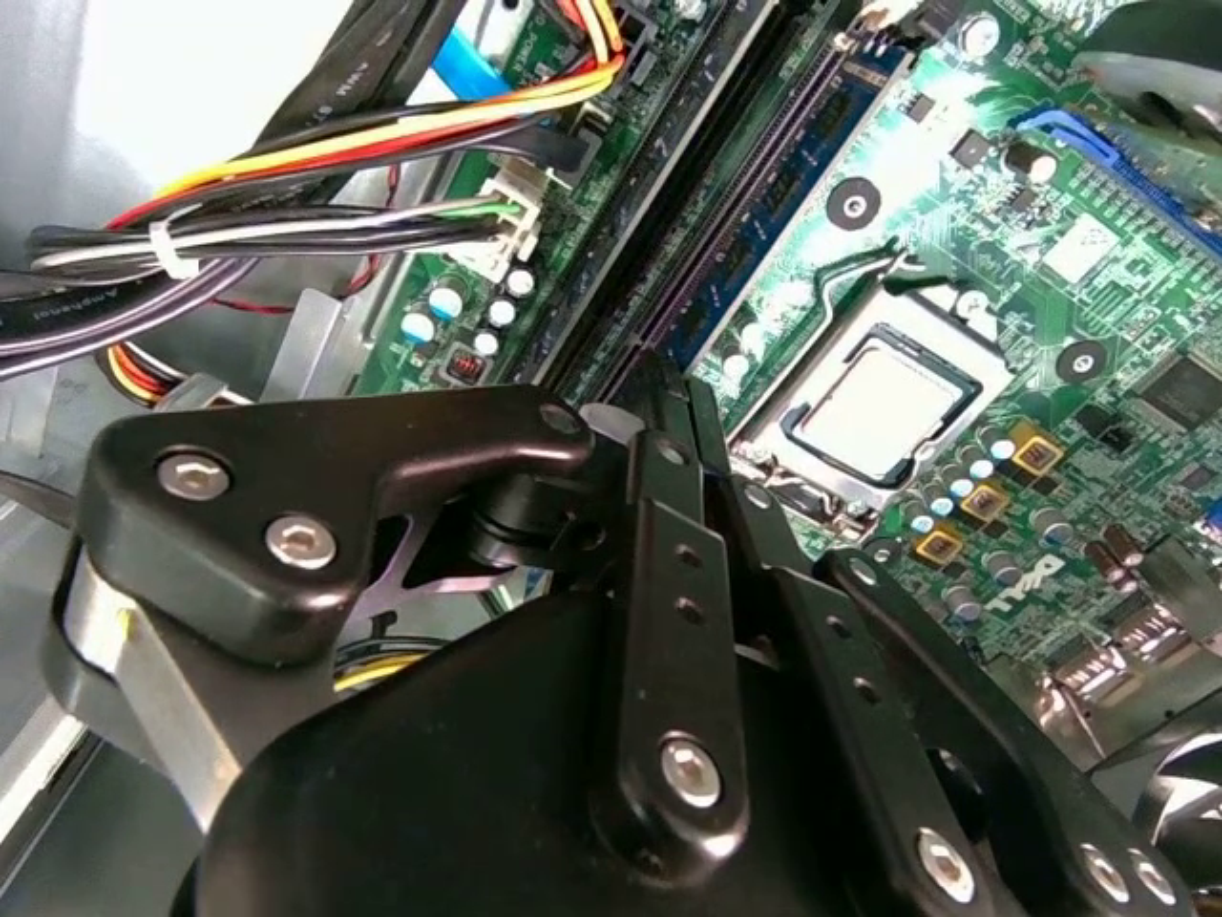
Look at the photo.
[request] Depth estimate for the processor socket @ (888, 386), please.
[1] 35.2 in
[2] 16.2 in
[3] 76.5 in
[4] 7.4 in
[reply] 4
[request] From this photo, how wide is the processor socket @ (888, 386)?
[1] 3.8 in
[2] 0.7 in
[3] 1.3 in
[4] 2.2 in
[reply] 4
